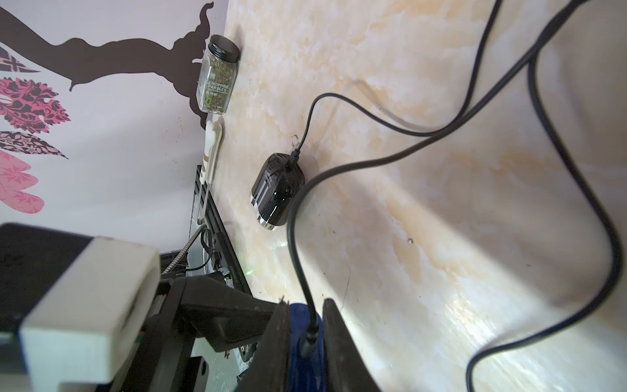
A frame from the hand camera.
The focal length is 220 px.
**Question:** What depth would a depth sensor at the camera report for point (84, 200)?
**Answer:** 474 mm

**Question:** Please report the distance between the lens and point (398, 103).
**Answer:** 142 mm

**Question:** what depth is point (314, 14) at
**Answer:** 203 mm

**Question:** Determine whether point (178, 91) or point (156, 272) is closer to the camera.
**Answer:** point (156, 272)

